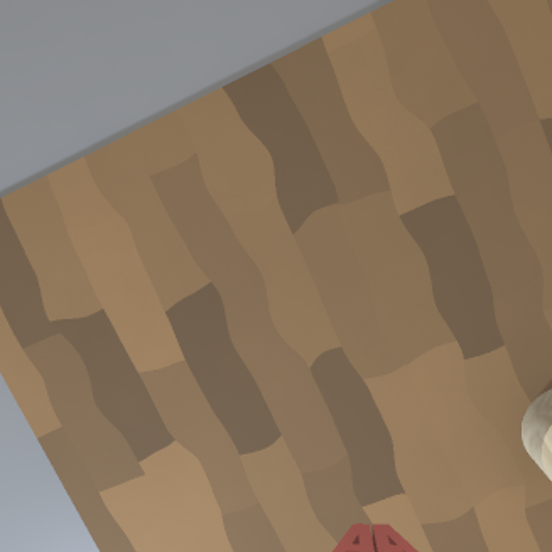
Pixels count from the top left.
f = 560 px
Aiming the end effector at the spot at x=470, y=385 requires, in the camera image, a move up.
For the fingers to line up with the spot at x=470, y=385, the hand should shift 47mm to the right.
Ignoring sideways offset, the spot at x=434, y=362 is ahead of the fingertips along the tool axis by 97mm.
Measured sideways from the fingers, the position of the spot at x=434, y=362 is 32mm to the right.
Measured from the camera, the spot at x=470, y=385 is 229mm away.
